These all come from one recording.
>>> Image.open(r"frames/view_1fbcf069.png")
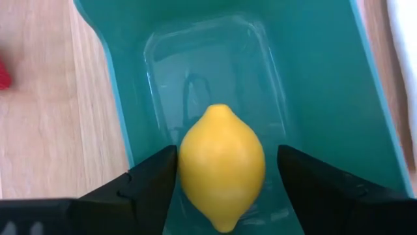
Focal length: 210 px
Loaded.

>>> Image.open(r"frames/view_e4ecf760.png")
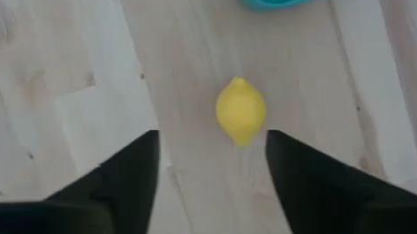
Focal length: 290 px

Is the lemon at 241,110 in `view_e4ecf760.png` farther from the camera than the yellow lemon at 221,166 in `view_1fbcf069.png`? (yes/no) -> Yes
